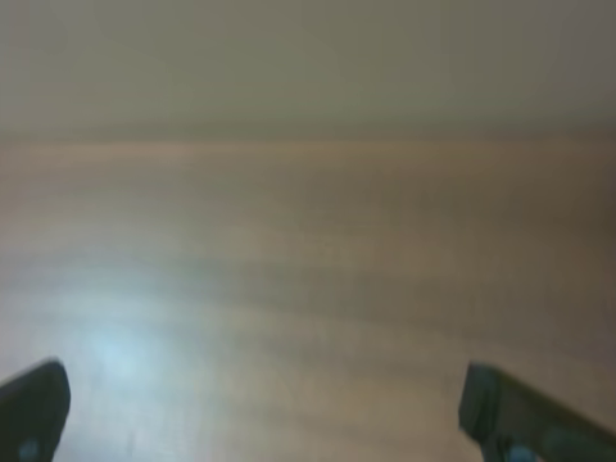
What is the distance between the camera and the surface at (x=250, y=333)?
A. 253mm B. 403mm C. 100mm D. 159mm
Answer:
B
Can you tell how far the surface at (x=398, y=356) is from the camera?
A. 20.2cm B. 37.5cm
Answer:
B
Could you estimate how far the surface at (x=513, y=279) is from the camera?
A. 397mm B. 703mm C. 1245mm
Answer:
A
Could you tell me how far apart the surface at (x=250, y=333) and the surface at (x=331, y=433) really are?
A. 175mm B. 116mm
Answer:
B
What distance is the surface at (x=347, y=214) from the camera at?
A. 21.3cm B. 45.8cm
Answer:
B
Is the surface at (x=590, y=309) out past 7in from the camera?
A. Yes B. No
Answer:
A
